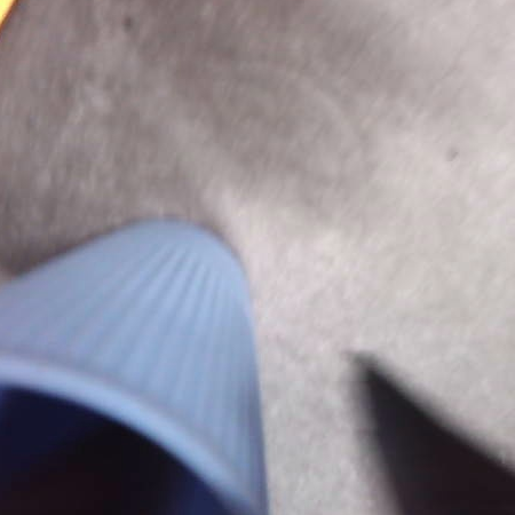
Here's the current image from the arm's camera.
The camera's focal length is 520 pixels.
**If the end effector wanted to touch the cup at (x=132, y=325), how should it shift along each of its own axes? Reply in plain English.**
Measured from the fingertips in the gripper frame, the cup at (x=132, y=325) lies 3.6 centimetres left, 0.8 centimetres up and 0.8 centimetres forward.

